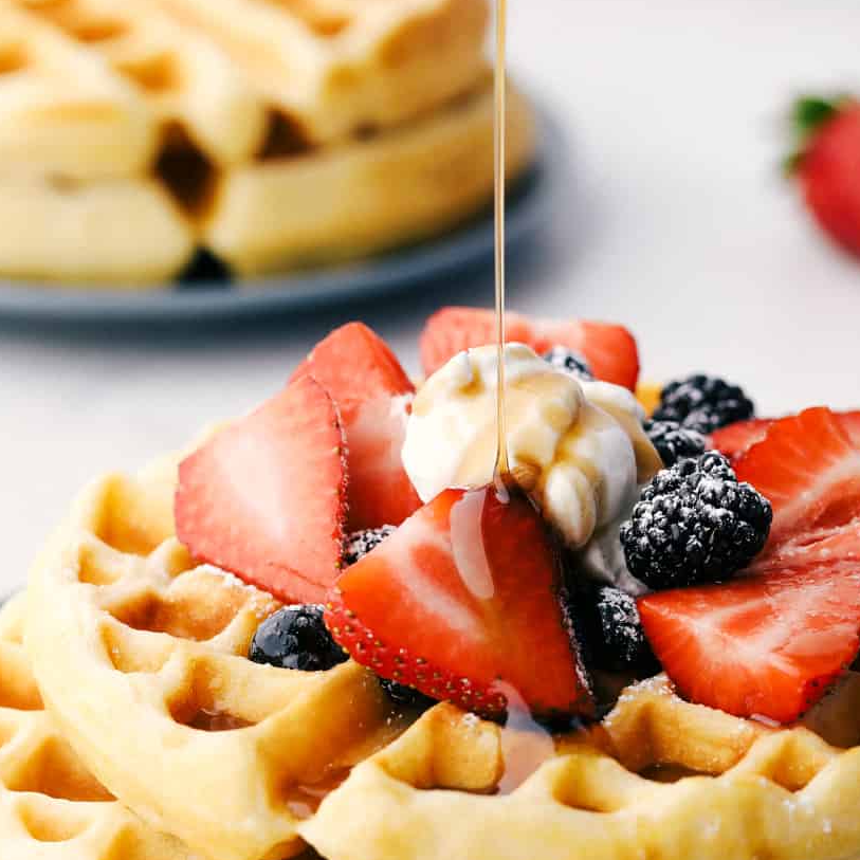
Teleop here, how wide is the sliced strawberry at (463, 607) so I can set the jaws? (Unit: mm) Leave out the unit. 36
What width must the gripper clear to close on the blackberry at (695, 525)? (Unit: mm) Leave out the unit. 21
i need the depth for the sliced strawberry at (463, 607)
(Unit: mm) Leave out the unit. 422
